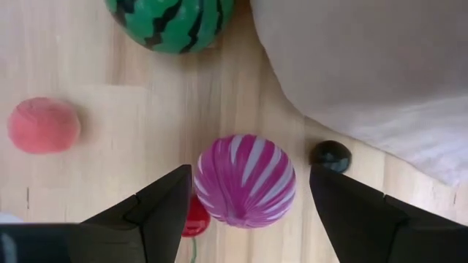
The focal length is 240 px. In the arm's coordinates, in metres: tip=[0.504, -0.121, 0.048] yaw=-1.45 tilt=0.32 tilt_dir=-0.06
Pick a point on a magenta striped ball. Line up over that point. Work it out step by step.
Magenta striped ball: pixel (246, 175)
Spot straight below the gripper: (255, 171)
Gap right in the picture ≈ -0.004 m
Gap up in the picture ≈ -0.002 m
Picture right, in the arm's axes = (cos(yaw), sin(yaw)) = (cos(-1.45), sin(-1.45)) = (0.121, -0.993)
Picture up, in the arm's axes = (-sin(yaw), cos(yaw)) = (0.993, 0.121)
Move = gap right · picture right + gap up · picture up = -0.004 · (0.121, -0.993) + (-0.002) · (0.993, 0.121) = (-0.002, 0.004) m
Target = tip + move = (0.504, -0.121) + (-0.002, 0.004) = (0.502, -0.117) m
Distance to move = √((-0.002)² + 0.004²) = 0.004 m
Lined up before the move (within 0.02 m)? 0.004 < 0.02, so yes
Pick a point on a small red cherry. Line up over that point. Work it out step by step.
Small red cherry: pixel (197, 223)
Spot straight below the gripper: (255, 171)
Gap right in the picture ≈ -0.030 m
Gap up in the picture ≈ -0.037 m
Picture right, in the arm's axes = (cos(yaw), sin(yaw)) = (cos(-1.45), sin(-1.45)) = (0.121, -0.993)
Picture up, in the arm's axes = (-sin(yaw), cos(yaw)) = (0.993, 0.121)
Move = gap right · picture right + gap up · picture up = -0.030 · (0.121, -0.993) + (-0.037) · (0.993, 0.121) = (-0.040, 0.025) m
Target = tip + move = (0.504, -0.121) + (-0.040, 0.025) = (0.464, -0.096) m
Distance to move = √((-0.040)² + 0.025²) = 0.047 m
Lined up before the move (within 0.02 m)? 0.047 ≥ 0.02, so no
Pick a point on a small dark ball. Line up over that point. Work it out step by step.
Small dark ball: pixel (330, 155)
Spot straight below the gripper: (255, 171)
Gap right in the picture ≈ 0.051 m
Gap up in the picture ≈ 0.003 m
Picture right, in the arm's axes = (cos(yaw), sin(yaw)) = (cos(-1.45), sin(-1.45)) = (0.121, -0.993)
Picture up, in the arm's axes = (-sin(yaw), cos(yaw)) = (0.993, 0.121)
Move = gap right · picture right + gap up · picture up = 0.051 · (0.121, -0.993) + 0.003 · (0.993, 0.121) = (0.009, -0.050) m
Target = tip + move = (0.504, -0.121) + (0.009, -0.050) = (0.513, -0.171) m
Distance to move = √(0.009² + (-0.050)²) = 0.051 m
Lined up before the move (within 0.02 m)? 0.051 ≥ 0.02, so no
